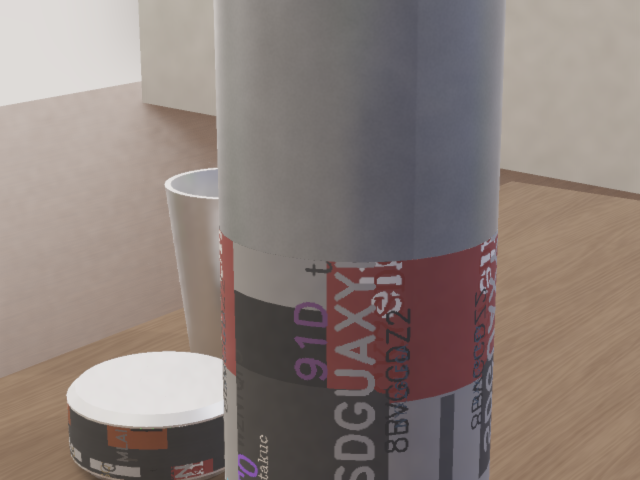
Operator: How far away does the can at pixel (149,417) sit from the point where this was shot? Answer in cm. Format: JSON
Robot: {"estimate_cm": 56.1}
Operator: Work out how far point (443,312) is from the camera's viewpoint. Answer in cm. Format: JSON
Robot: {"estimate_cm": 37.9}
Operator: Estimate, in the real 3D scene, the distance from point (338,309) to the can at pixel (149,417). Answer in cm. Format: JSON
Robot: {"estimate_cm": 21.4}
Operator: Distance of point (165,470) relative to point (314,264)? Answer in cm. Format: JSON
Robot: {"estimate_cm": 22.7}
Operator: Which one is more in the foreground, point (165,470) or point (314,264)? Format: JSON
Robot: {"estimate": "point (314,264)"}
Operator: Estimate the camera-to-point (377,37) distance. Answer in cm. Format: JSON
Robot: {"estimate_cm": 35.0}
